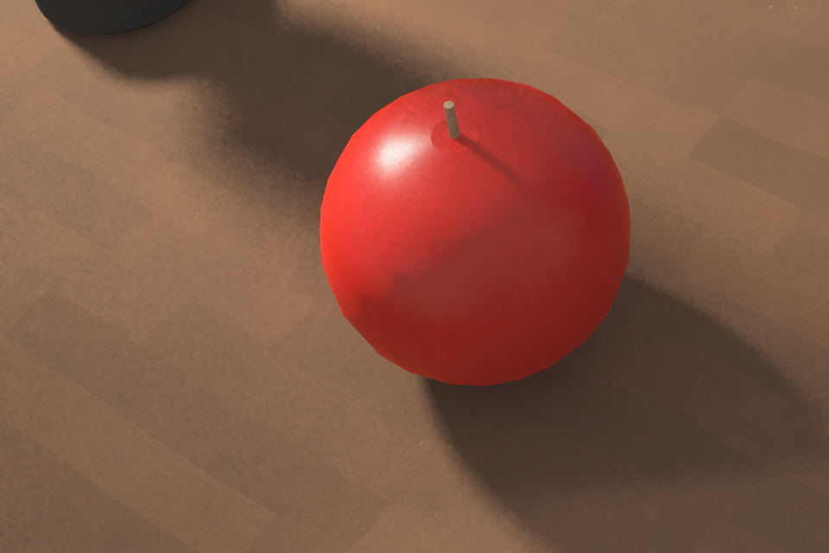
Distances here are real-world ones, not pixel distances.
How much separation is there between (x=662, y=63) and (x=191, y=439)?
0.188 metres

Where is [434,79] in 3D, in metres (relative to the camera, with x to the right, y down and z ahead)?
(0.007, -0.064, 0.438)

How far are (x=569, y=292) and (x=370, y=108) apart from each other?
0.139 metres

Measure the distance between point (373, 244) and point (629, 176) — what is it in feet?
0.367

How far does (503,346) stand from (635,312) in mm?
63

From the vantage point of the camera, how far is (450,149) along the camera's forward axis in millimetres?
318

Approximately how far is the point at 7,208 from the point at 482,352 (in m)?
0.190

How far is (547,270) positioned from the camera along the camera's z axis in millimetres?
314

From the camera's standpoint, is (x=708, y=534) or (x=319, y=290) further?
(x=319, y=290)

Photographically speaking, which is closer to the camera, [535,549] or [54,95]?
[535,549]

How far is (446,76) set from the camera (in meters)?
0.438

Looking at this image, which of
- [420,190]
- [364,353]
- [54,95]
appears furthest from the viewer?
[54,95]

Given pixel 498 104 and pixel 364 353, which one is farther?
pixel 364 353

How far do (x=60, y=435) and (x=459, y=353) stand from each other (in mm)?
125

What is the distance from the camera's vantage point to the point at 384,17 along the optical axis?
1.510ft

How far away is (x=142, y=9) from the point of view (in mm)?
467

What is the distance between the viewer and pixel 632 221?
39.0 cm

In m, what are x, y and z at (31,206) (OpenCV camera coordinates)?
(-0.123, -0.022, 0.433)

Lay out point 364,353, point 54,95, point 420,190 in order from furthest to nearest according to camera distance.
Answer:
point 54,95
point 364,353
point 420,190

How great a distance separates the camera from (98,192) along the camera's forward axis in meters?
0.432

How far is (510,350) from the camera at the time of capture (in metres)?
0.323

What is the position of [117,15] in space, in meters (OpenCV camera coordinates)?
(-0.103, -0.090, 0.467)

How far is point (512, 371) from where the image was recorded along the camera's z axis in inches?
13.09
